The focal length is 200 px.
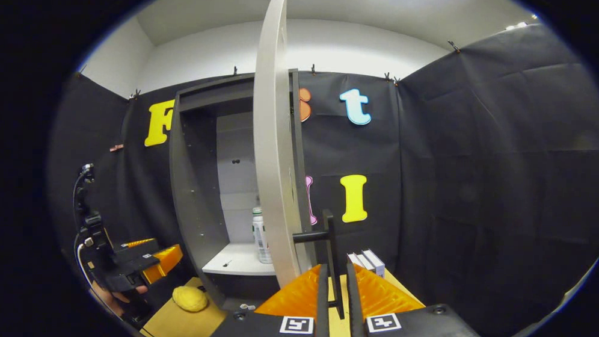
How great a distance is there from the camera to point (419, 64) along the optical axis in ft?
3.551

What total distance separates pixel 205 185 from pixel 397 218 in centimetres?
95.2

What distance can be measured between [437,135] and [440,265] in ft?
2.515

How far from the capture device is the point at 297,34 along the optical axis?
108.9cm

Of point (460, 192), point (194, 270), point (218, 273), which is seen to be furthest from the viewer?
point (194, 270)

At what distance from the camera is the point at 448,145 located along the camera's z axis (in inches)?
27.27

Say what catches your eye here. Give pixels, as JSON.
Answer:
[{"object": "wooden table", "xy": [180, 327]}, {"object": "door", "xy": [273, 156]}, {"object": "bottle", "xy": [260, 236]}]

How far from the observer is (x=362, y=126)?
95.7cm

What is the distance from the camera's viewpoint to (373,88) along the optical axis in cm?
98.0

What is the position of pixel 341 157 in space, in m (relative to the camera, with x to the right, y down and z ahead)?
(0.210, -0.060, 0.940)

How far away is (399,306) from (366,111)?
3.446 feet

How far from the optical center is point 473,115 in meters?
0.535

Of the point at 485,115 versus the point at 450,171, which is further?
the point at 450,171

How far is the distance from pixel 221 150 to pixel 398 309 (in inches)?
30.83

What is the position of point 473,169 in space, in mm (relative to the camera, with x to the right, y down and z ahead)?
(717, -8, 565)

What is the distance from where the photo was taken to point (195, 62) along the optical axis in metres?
0.953

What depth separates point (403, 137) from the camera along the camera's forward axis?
98.7 centimetres

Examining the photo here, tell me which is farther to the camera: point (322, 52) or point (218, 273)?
point (322, 52)
